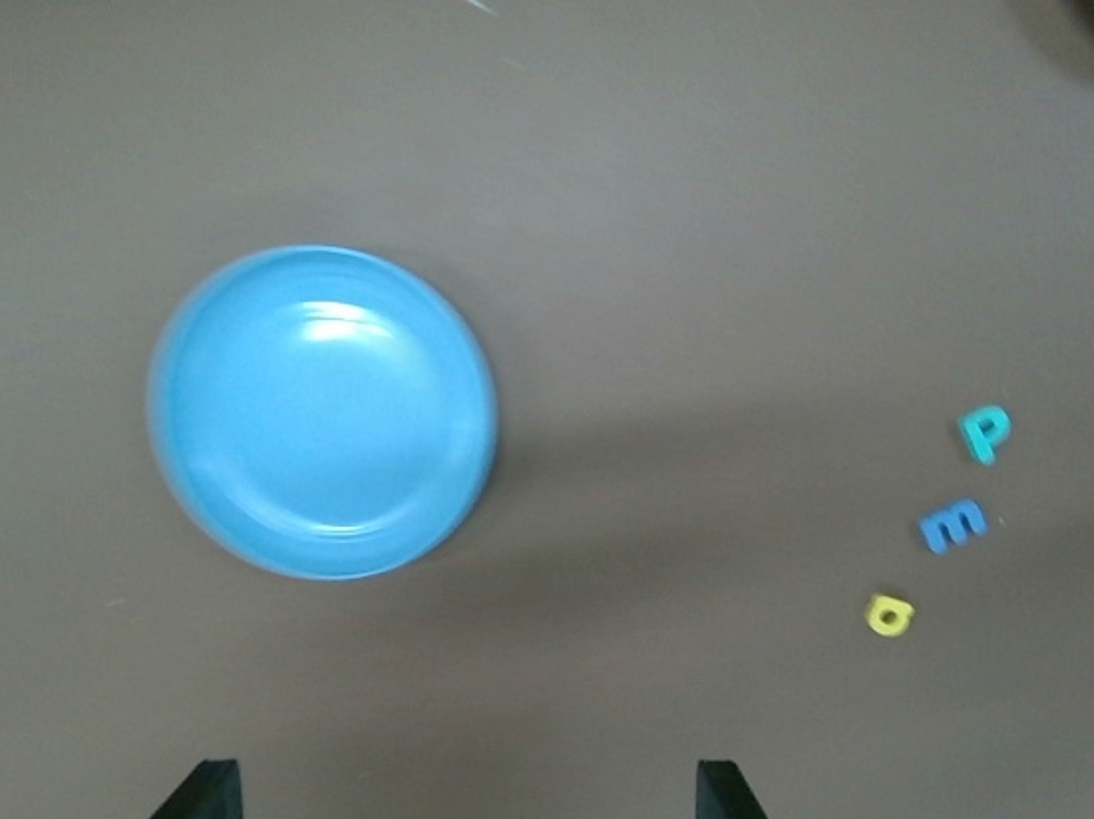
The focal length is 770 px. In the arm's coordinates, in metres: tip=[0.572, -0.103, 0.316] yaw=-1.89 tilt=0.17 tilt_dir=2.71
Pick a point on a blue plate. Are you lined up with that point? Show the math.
Blue plate: pixel (323, 412)
Where the gripper would land: (512, 452)
Error right in the image ~ -0.114 m
Error up in the image ~ 0.027 m
Image right, in the arm's axes = (cos(yaw), sin(yaw)) = (cos(-1.89), sin(-1.89)) = (-0.314, -0.949)
Image up, in the arm's axes = (-sin(yaw), cos(yaw)) = (0.949, -0.314)
Move = error right * image right + error up * image up = -0.114 * (-0.314, -0.949) + 0.027 * (0.949, -0.314) = (0.061, 0.100) m
Goal = tip + move = (0.572, -0.103) + (0.061, 0.100) = (0.633, -0.003) m
Length of the move = sqrt(0.061**2 + 0.100**2) = 0.117 m
Lined up (within 0.02 m)? 0.117 >= 0.02, so no
